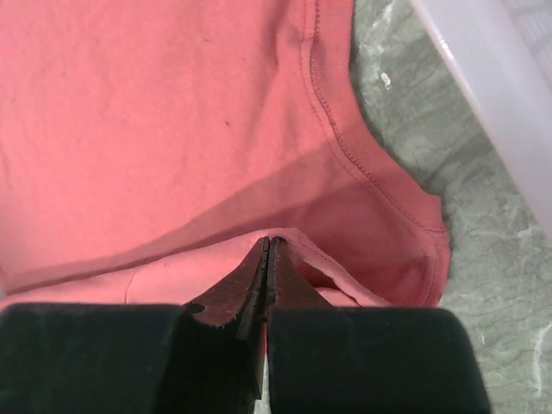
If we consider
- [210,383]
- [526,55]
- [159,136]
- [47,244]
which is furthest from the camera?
[47,244]

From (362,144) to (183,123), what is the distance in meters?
0.136

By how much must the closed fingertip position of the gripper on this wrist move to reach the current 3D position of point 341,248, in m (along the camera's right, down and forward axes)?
(0.043, 0.010, 0.069)

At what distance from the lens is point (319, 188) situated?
21.7 centimetres

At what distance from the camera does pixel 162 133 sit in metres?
0.264

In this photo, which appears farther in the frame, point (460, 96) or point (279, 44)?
point (279, 44)

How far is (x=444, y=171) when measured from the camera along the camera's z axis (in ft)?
0.593

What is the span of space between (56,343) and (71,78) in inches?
13.10

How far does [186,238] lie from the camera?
29.0 cm

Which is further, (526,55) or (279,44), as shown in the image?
(279,44)

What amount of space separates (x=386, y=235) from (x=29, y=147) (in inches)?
14.83

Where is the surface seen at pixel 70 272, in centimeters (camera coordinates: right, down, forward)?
(-25.8, 8.1, 40.6)

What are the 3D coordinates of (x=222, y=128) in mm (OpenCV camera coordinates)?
(-42, -54, 237)

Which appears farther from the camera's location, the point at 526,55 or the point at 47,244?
the point at 47,244

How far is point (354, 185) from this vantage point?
0.206 metres

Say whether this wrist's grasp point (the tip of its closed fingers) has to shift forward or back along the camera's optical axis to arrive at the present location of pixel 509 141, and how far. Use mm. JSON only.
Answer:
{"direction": "back", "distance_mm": 73}

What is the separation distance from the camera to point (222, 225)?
266mm

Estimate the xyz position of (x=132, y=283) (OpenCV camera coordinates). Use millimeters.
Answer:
(-144, 75, 323)

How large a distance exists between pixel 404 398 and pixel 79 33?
33.7 centimetres

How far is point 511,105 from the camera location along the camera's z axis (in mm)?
75

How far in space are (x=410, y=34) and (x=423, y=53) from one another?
0.011 metres

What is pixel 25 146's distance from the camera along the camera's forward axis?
0.362 meters

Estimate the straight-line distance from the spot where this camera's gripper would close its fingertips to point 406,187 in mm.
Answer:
89

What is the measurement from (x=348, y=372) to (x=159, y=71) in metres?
0.263

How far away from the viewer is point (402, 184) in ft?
0.622

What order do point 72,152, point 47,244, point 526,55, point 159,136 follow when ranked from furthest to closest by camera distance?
point 47,244 > point 72,152 > point 159,136 > point 526,55

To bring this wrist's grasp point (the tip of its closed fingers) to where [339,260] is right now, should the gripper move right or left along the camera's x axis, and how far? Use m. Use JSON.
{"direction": "right", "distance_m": 0.042}
